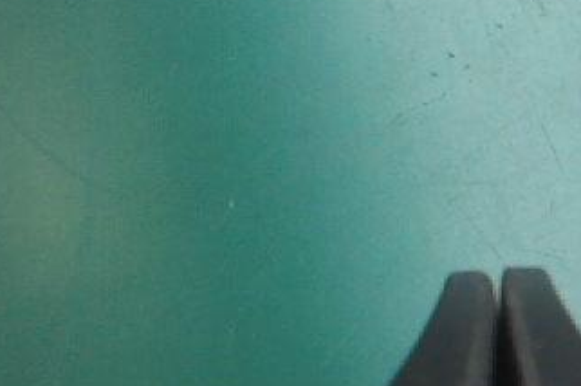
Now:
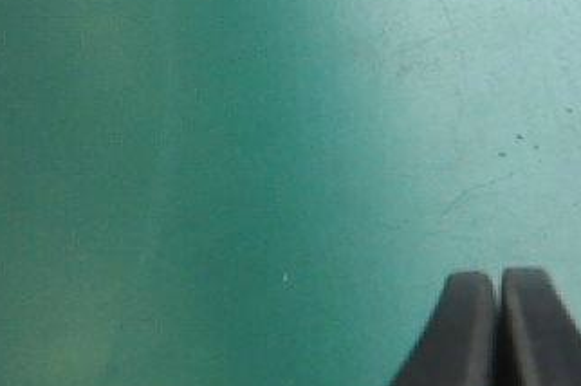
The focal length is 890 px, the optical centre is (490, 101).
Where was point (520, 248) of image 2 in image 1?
[452, 172]
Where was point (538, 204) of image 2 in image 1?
[468, 127]
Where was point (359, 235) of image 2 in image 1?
[299, 159]
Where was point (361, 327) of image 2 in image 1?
[305, 252]
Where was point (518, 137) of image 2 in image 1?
[450, 55]
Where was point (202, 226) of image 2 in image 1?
[145, 151]
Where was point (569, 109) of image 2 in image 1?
[499, 24]
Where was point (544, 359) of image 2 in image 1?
on the gripper
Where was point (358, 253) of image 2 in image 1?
[298, 178]
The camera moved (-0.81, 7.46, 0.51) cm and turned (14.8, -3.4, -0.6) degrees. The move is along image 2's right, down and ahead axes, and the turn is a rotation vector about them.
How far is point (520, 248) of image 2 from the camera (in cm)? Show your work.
Match in image 1: (452, 172)
Lens distortion: small
With the camera's turn undone = (452, 172) rotated by (-14.8, 3.4, 0.6) degrees = (502, 413)
Parallax in y = 413 - 248 = 165 px
Pixels from centre = 413 - 101 = 312 px
Depth = (focal length * move down - pixels from centre * move ahead) / parallax = (890 * 7.46 - 312 * 0.51) / 165 = (6639.4 - 159.12) / 165 = 6480.28 / 165 = 39.3 cm
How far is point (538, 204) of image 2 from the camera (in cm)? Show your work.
Match in image 1: (468, 127)
Lens distortion: small
With the camera's turn undone = (468, 127) rotated by (-14.8, 3.4, 0.6) degrees = (520, 364)
Parallax in y = 364 - 204 = 160 px
Pixels from centre = 364 - 101 = 263 px
Depth = (focal length * move down - pixels from centre * move ahead) / parallax = (890 * 7.46 - 263 * 0.51) / 160 = (6639.4 - 134.13) / 160 = 6505.27 / 160 = 40.7 cm
